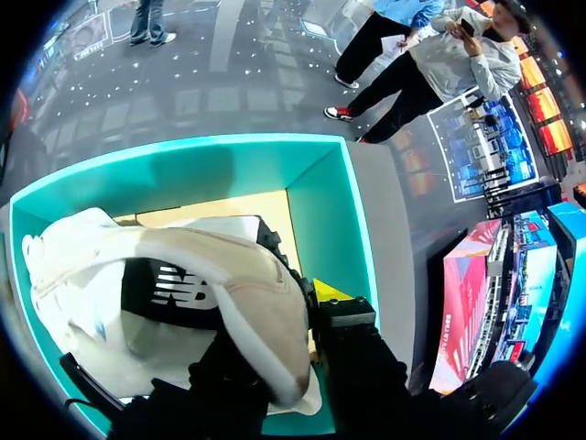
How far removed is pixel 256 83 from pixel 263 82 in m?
0.052

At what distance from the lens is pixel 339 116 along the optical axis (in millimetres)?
1308

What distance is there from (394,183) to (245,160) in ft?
1.156

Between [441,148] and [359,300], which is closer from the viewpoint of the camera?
[359,300]

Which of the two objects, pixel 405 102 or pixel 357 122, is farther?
pixel 357 122

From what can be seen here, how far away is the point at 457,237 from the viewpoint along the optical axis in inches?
78.92

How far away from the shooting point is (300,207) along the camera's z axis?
9.40 inches

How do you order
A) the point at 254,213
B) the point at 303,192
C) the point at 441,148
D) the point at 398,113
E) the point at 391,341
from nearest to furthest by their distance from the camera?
the point at 303,192, the point at 254,213, the point at 391,341, the point at 398,113, the point at 441,148

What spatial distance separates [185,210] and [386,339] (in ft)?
1.479

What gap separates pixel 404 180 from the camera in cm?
158.2

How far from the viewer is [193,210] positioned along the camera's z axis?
21.9 centimetres

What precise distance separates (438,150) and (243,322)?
3.003 meters

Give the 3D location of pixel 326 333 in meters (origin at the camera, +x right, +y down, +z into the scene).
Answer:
(0.012, 0.052, 0.070)

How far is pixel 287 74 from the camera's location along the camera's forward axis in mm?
1286

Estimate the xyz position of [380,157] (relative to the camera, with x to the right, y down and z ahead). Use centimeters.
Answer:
(18.2, -11.8, 38.8)

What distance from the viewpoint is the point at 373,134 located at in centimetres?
122.1

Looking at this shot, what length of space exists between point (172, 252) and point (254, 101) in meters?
1.316

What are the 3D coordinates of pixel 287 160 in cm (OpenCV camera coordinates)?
(-0.9, -4.5, 17.0)

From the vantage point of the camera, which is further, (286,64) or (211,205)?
(286,64)

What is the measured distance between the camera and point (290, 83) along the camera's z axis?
1.275 meters

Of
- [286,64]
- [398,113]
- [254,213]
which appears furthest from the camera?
[286,64]

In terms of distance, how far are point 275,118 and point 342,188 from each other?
1.177 m

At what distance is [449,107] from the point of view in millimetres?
3061
